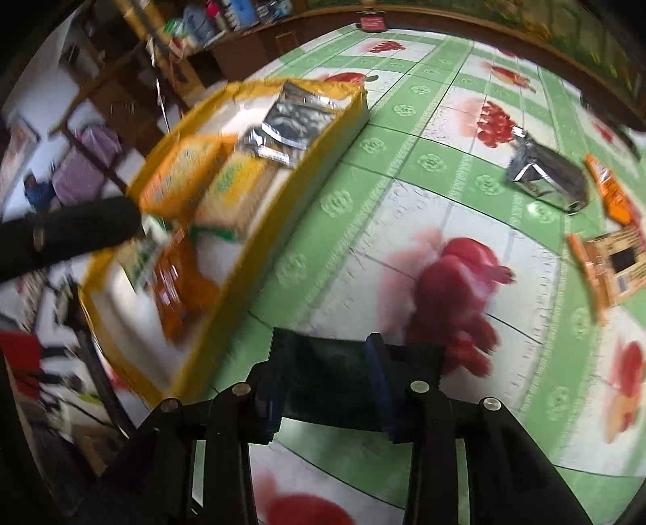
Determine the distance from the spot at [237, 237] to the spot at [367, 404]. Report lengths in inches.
roughly 5.4 inches
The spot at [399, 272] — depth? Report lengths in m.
It's roughly 0.142 metres from the lens.
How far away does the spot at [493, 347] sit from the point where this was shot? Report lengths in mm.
114 millimetres.
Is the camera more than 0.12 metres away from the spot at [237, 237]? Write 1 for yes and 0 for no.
1
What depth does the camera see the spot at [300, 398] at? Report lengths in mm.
Roughly 122 millimetres from the viewpoint.
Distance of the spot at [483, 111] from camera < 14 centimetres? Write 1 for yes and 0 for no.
0
